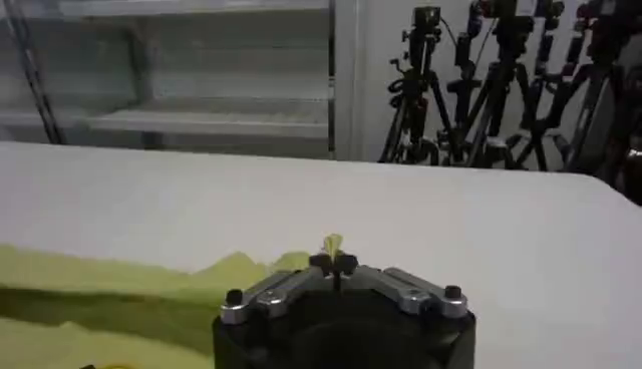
The point at (x=300, y=243) to the point at (x=320, y=28), how far (cm)? Roughly is fine.

I get 111 cm.

Distance of the point at (x=219, y=159) from the lens (cm)? Roughly is fine.

60 cm or so.

Check which of the point at (x=622, y=176) and the point at (x=495, y=202) is farther from the camera.

The farther one is the point at (x=622, y=176).

Checking: how far is the point at (x=219, y=159) from the point at (x=622, y=176) (cm)? Roughly is fine.

Looks like 112 cm.

quick check: the point at (x=140, y=92) or the point at (x=320, y=28) closer to cam?

The point at (x=320, y=28) is in front.

